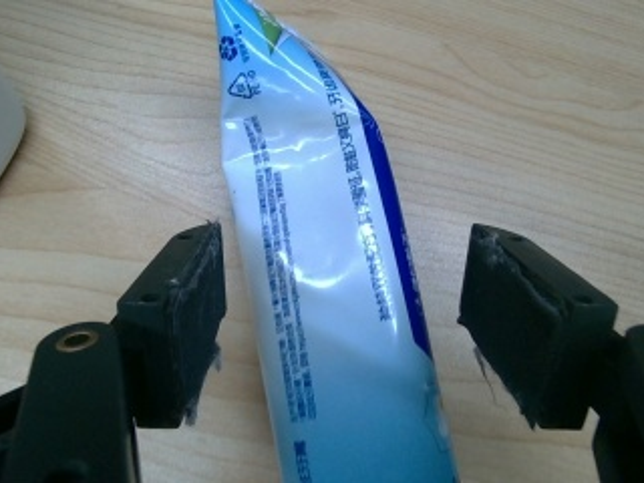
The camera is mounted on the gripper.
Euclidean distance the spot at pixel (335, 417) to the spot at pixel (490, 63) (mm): 142
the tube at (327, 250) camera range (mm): 110
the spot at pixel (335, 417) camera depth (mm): 97
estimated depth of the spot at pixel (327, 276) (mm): 108
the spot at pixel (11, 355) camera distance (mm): 125
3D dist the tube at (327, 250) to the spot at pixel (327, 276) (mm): 7
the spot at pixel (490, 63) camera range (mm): 168
